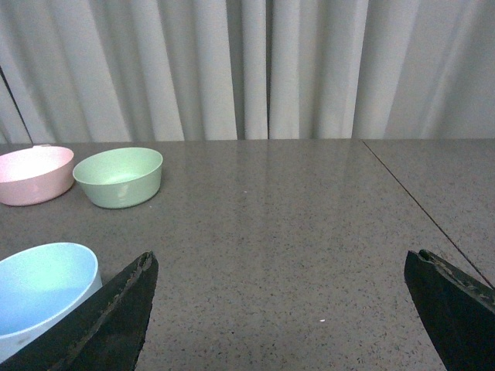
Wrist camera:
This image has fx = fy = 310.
* **TCP approach distance the green bowl at (100, 178):** 32.6 cm.
* **end effector lateral offset to the green bowl at (100, 178):** 22.8 cm left.
* **the pink bowl at (35, 183) side-to-side offset relative to the gripper:** 28.6 cm left.
* **the pink bowl at (35, 183) approach-axis distance ahead of gripper:** 27.1 cm.
